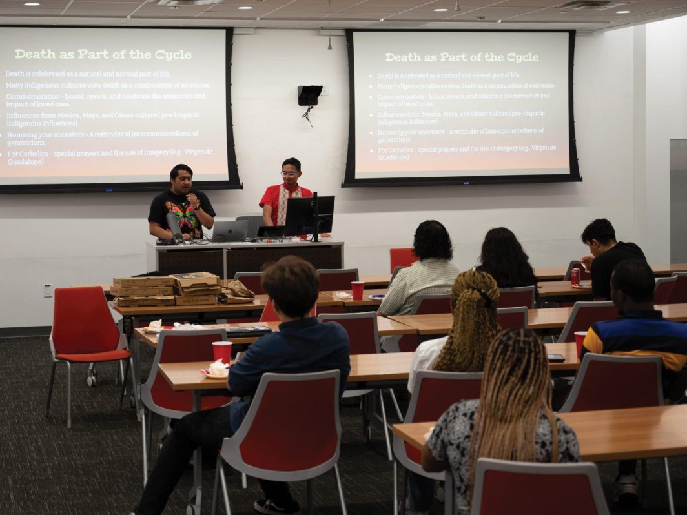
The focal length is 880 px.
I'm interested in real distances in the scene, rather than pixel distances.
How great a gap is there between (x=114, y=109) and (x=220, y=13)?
1.59 meters

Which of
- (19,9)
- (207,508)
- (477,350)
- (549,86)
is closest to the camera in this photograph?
(477,350)

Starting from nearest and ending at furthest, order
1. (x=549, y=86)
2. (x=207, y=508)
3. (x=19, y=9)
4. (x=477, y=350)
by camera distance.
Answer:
(x=477, y=350) < (x=207, y=508) < (x=19, y=9) < (x=549, y=86)

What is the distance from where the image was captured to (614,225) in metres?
11.4

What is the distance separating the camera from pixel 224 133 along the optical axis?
388 inches

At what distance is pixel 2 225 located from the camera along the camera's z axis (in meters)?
9.41

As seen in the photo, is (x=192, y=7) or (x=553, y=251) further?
(x=553, y=251)

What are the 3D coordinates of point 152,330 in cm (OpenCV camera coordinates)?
(-102, 39, 471)

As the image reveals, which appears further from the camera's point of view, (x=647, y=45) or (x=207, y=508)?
(x=647, y=45)

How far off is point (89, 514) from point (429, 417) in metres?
1.78

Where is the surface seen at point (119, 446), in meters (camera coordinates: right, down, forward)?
(-1.35, 1.14, 5.30)

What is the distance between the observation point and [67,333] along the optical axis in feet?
19.9

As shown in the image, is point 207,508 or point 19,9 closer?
point 207,508

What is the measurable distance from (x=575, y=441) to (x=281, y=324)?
1347 mm

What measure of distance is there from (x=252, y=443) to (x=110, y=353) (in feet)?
9.73

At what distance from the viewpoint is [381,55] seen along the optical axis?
10244 mm

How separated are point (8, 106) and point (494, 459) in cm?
824

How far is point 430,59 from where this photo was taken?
411 inches

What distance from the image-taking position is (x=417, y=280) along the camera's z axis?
18.6ft

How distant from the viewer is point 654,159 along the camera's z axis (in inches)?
449

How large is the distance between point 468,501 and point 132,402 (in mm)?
4358

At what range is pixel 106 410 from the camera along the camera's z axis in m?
6.18

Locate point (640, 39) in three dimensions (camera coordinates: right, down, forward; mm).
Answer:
(3722, -2735, 11169)
